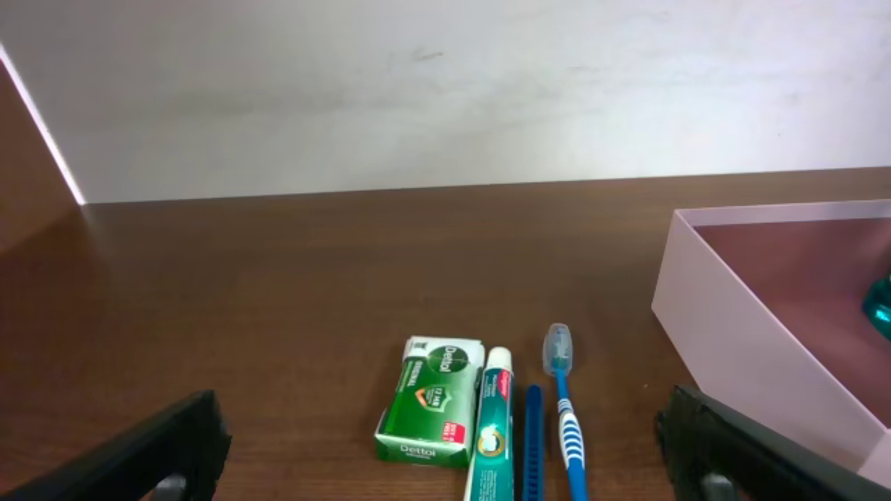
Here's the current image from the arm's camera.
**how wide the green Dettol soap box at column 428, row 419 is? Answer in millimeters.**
50 millimeters

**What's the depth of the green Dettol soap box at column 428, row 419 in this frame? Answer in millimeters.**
267 millimeters

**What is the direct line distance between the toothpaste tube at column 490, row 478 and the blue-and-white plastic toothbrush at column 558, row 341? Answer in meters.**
0.113 meters

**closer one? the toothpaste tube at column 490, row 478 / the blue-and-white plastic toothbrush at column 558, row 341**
The toothpaste tube

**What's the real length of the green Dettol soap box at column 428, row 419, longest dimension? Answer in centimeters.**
8.4 centimeters

